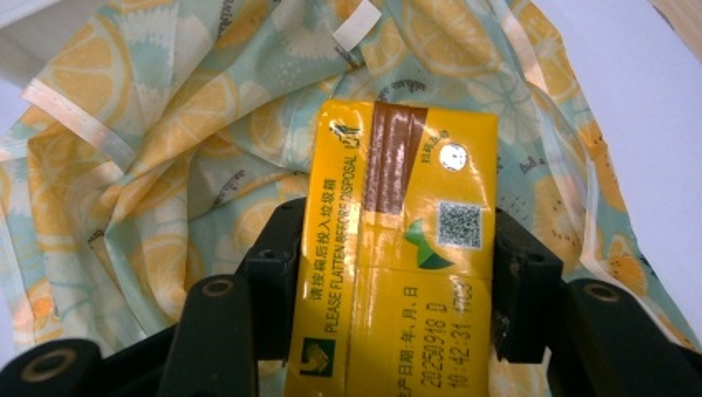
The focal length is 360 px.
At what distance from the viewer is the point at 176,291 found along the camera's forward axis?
124 mm

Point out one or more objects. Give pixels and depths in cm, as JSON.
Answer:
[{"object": "yellow drink carton", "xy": [398, 240], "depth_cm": 7.3}]

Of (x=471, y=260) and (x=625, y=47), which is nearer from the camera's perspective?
(x=471, y=260)

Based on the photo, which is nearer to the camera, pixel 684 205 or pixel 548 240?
pixel 548 240

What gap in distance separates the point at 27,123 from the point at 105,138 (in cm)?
6.8

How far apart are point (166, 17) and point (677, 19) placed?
31.2 cm

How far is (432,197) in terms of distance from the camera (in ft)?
0.246

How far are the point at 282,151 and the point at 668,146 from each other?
0.218 metres

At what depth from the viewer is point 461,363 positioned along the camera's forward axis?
6.8cm

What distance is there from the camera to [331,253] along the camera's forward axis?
0.073m

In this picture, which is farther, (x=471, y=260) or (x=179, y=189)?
(x=179, y=189)

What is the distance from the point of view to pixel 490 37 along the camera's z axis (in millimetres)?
152

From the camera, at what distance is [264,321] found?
7.2cm

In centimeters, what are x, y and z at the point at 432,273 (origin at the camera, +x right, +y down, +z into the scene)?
(1.7, 1.5, 7.2)

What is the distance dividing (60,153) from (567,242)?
205 millimetres

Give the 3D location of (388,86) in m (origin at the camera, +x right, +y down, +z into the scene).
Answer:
(0.017, -0.049, 0.155)

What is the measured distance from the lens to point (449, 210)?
0.244 feet

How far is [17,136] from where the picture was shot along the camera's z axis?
149mm
